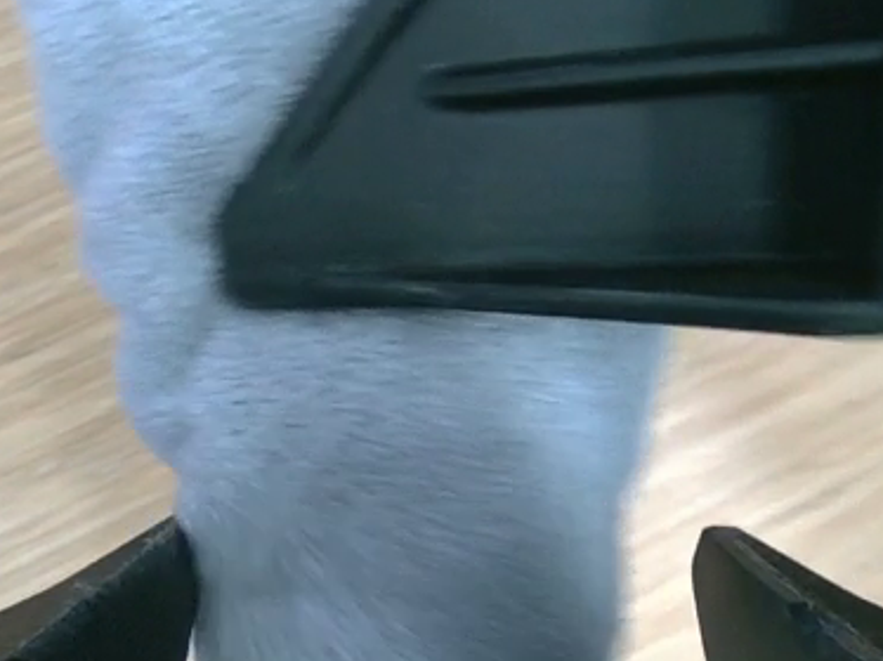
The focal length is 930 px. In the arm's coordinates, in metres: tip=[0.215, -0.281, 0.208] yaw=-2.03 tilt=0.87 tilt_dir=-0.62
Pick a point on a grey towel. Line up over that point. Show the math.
Grey towel: at (404, 494)
Spot straight below the gripper: (456, 548)
Offset right in the picture ≈ -0.012 m
Offset up in the picture ≈ 0.011 m
Picture right, in the arm's axes = (cos(yaw), sin(yaw)) = (cos(-2.03), sin(-2.03)) = (-0.443, -0.896)
Picture up, in the arm's axes = (-sin(yaw), cos(yaw)) = (0.896, -0.443)
Move = offset right · picture right + offset up · picture up = -0.012 · (-0.443, -0.896) + 0.011 · (0.896, -0.443) = (0.015, 0.006) m
Goal = tip + move = (0.215, -0.281) + (0.015, 0.006) = (0.230, -0.275) m
Distance to move = √(0.015² + 0.006²) = 0.016 m
Lined up before moving (within 0.02 m)? 0.016 < 0.02, so yes
